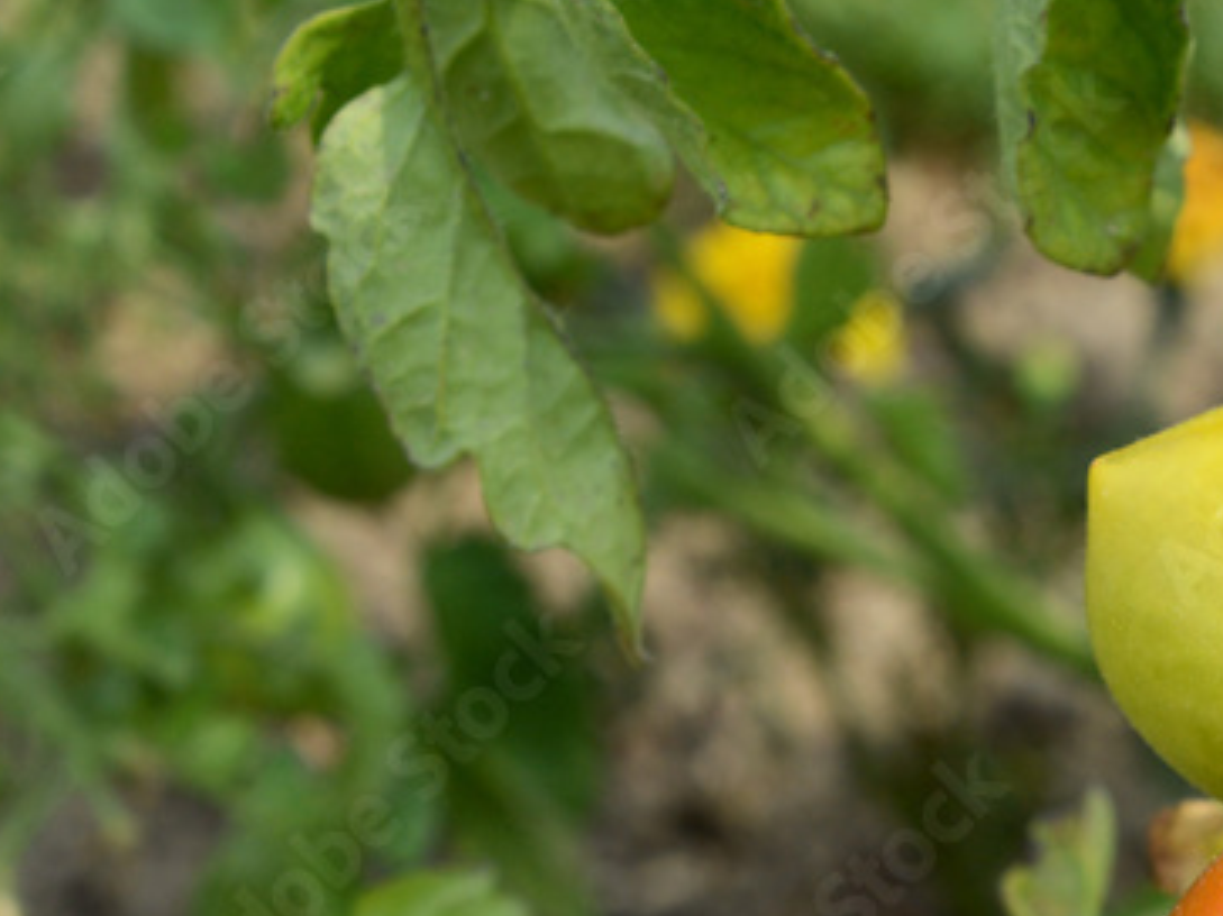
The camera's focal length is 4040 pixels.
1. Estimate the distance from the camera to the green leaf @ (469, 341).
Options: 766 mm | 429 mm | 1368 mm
429 mm
